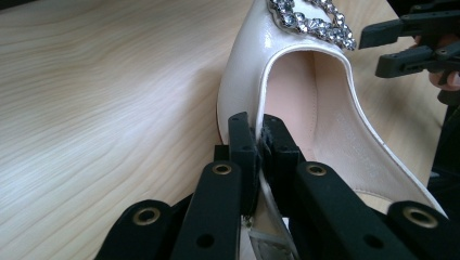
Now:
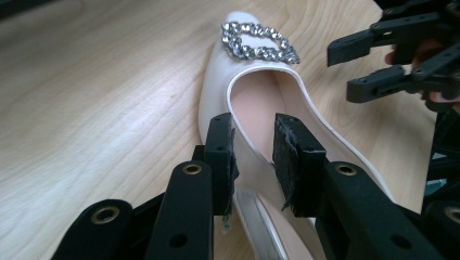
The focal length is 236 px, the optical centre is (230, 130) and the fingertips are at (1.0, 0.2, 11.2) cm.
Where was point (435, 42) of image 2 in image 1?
[454, 36]
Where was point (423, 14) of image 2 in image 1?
[448, 11]
